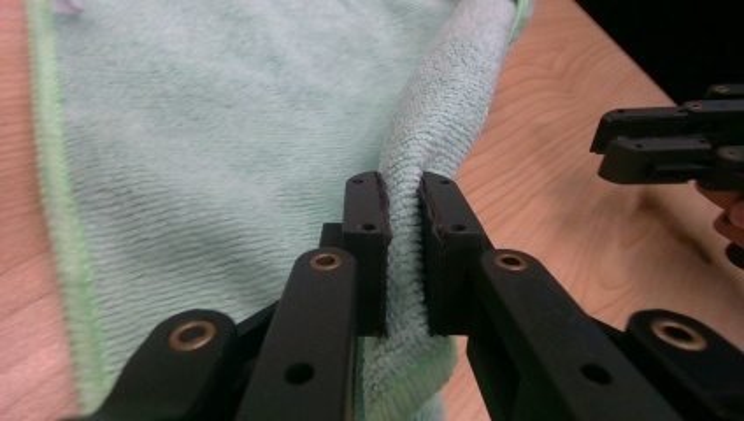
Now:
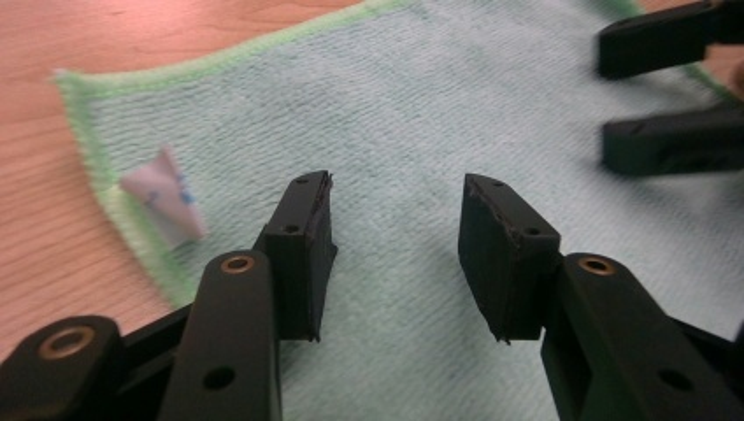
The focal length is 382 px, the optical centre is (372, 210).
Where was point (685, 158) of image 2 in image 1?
moved
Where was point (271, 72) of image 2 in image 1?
[197, 19]
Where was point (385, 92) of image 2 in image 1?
[291, 53]
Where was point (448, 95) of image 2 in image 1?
[342, 67]
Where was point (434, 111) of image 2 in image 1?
[329, 75]
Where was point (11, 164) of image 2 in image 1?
out of view
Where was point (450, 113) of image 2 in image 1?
[341, 79]
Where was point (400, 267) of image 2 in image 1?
[283, 171]
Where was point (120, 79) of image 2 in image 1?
out of view
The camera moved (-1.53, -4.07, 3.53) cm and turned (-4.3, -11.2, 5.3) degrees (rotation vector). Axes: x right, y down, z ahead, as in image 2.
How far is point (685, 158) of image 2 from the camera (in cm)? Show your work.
Match in image 1: it moved, so can't triangulate
Depth ≈ 12.4 cm
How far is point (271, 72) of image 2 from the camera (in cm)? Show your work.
Match in image 1: (197, 19)
Lens distortion: small
Without the rotation = (197, 19) rotated by (4.3, 11.2, -5.3) degrees = (259, 10)
Shift in y = 10 - 72 = -62 px
Pixels from centre = 10 - 210 = -200 px
Depth = (focal length * move down - pixels from centre * move ahead) / shift = (382 * (-4.07) - (-200) * 3.53) / (-62) = (-1554.74 - (-706)) / (-62) = -848.74 / (-62) = 13.7 cm
